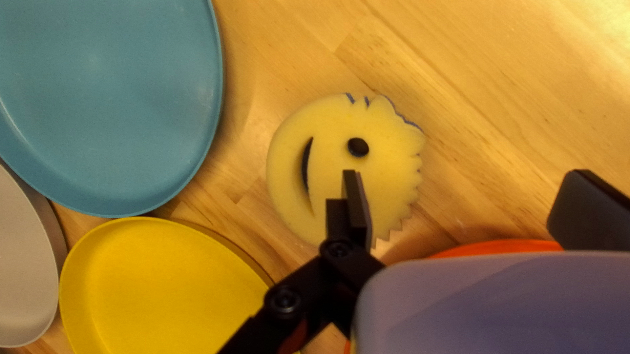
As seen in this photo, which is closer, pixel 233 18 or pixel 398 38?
pixel 398 38

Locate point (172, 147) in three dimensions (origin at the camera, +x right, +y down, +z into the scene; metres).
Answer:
(-0.117, -0.030, 0.285)

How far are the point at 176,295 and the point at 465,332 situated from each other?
0.323 metres

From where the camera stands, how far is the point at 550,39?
204 millimetres

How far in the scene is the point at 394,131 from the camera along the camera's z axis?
20.4 cm

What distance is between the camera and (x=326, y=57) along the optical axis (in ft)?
0.782

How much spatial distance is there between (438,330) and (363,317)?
0.048ft

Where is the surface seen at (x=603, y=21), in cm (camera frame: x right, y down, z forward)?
(16.1, -9.1, 19.5)

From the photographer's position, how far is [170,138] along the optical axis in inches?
11.16

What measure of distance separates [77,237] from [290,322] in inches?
13.68

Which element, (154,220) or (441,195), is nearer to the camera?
(441,195)

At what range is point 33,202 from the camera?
0.318 m

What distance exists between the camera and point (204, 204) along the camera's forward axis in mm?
297

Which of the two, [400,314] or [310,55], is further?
[310,55]

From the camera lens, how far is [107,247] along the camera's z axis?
1.093 ft

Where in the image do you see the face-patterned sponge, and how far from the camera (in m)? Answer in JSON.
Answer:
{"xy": [295, 157], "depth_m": 0.225}

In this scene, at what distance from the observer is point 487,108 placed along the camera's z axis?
222mm

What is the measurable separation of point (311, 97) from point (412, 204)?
10.6cm
